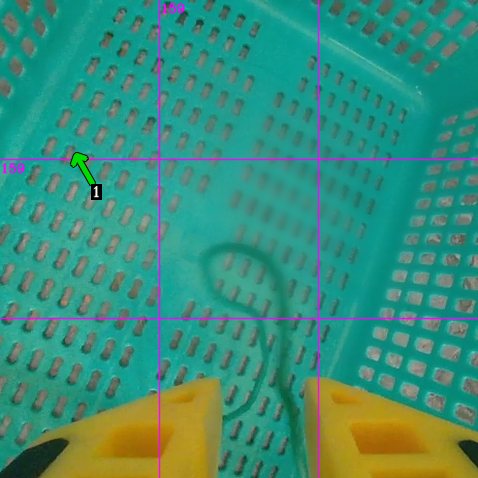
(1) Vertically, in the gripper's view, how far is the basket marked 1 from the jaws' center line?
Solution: 0.029 m up
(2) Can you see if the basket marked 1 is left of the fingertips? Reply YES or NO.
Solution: YES
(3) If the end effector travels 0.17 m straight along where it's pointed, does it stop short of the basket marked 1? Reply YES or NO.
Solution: NO
